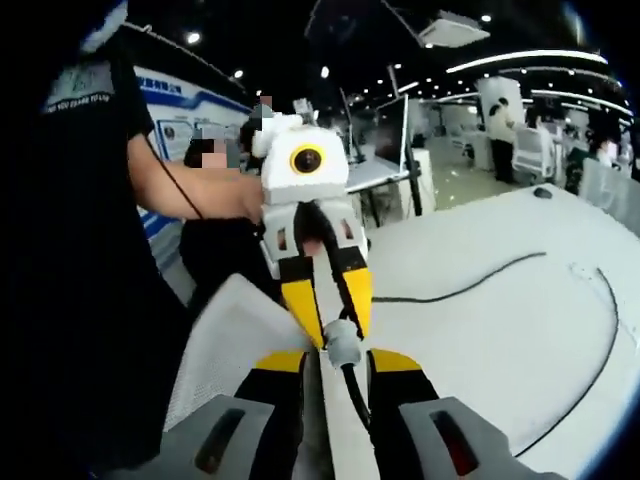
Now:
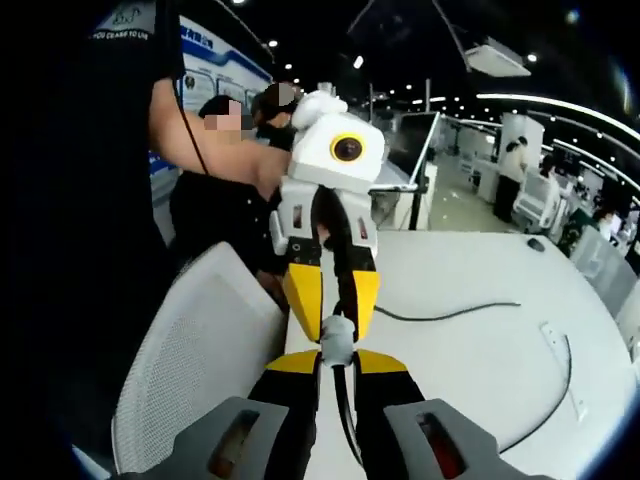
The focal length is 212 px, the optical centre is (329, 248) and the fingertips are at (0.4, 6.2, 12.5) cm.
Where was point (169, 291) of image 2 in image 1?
[191, 333]
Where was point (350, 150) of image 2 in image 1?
[309, 161]
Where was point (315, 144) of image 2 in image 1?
[277, 166]
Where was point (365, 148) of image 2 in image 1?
[324, 154]
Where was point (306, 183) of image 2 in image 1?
[285, 204]
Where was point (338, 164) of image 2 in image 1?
[304, 177]
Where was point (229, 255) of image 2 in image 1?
[242, 284]
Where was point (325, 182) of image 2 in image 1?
[301, 198]
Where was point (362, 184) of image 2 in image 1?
[335, 188]
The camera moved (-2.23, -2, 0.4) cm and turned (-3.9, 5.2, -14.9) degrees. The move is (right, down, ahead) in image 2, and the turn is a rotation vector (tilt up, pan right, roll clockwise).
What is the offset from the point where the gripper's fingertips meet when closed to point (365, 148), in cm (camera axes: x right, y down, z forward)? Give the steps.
Match in image 1: (324, 154)
Lens distortion: small
With the camera's turn undone = (324, 154) rotated by (3.9, -5.2, 14.9) degrees = (332, 136)
Disparity in x = 332 − 365 = -33 px
Pixels from centre = 332 − 329 = 3 px
Depth = (focal length × move right − pixels from centre × move ahead) / disparity = (212 × (-2.23) − 3 × 0.4) / (-33) = (-472.76 − 1.2) / (-33) = -473.96 / (-33) = 14.4 cm
Right of the camera ≈ 2.7 cm
Down from the camera ≈ -7.5 cm
Offset = (right, down, depth) − fingertips = (2.7, -7.5, 14.4) − (0.4, 6.2, 12.5) = (2.3, -13.7, 1.9) cm
Is that point where the fingertips would close? no
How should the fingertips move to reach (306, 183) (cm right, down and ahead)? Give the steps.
Match in image 1: (285, 204)
Lens distortion: small
With the camera's turn undone = (285, 204) rotated by (3.9, -5.2, 14.9) degrees = (279, 175)
Disparity in x = 279 − 306 = -27 px
Pixels from centre = 279 − 329 = -50 px
Depth = (focal length × move right − pixels from centre × move ahead) / disparity = (212 × (-2.23) − (-50) × 0.4) / (-27) = (-472.76 − (-20)) / (-27) = -452.76 / (-27) = 16.8 cm
Right of the camera ≈ -1.9 cm
Down from the camera ≈ -5.4 cm
Offset = (right, down, depth) − fingertips = (-1.9, -5.4, 16.8) − (0.4, 6.2, 12.5) = (-2.3, -11.6, 4.3) cm
Is that point where the fingertips would close? no
